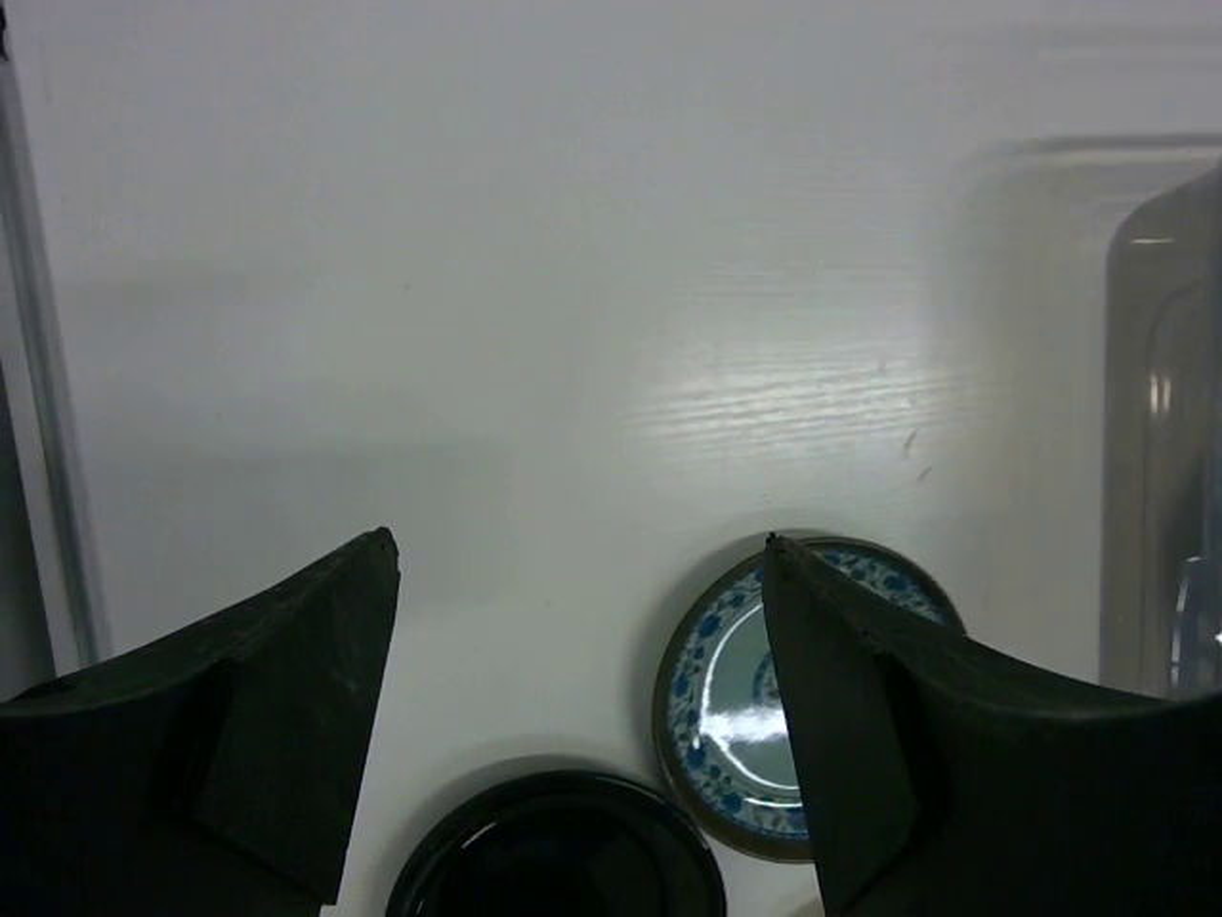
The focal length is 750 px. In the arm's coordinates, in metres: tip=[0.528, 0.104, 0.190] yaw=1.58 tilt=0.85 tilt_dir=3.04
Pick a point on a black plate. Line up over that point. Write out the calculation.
Black plate: at (558, 841)
Going straight down, the gripper lands at: (550, 492)
Error right in the image ≈ 0.001 m
Error up in the image ≈ -0.152 m
Image right, in the arm's axes = (cos(yaw), sin(yaw)) = (cos(1.58), sin(1.58)) = (-0.009, 1.000)
Image up, in the arm's axes = (-sin(yaw), cos(yaw)) = (-1.000, -0.009)
Move = error right * image right + error up * image up = 0.001 * (-0.009, 1.000) + (-0.152) * (-1.000, -0.009) = (0.152, 0.002) m
Goal = tip + move = (0.528, 0.104) + (0.152, 0.002) = (0.680, 0.106) m
Distance to move = sqrt(0.152^2 + 0.002^2) = 0.152 m
Lined up before the move (within 0.02 m)? 0.152 >= 0.02, so no
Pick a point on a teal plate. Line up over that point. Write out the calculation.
Teal plate: at (718, 717)
Going straight down, the gripper lands at: (550, 492)
Error right in the image ≈ 0.074 m
Error up in the image ≈ -0.104 m
Image right, in the arm's axes = (cos(yaw), sin(yaw)) = (cos(1.58), sin(1.58)) = (-0.009, 1.000)
Image up, in the arm's axes = (-sin(yaw), cos(yaw)) = (-1.000, -0.009)
Move = error right * image right + error up * image up = 0.074 * (-0.009, 1.000) + (-0.104) * (-1.000, -0.009) = (0.103, 0.075) m
Goal = tip + move = (0.528, 0.104) + (0.103, 0.075) = (0.631, 0.179) m
Distance to move = sqrt(0.103^2 + 0.075^2) = 0.127 m
Lined up before the move (within 0.02 m)? 0.127 >= 0.02, so no
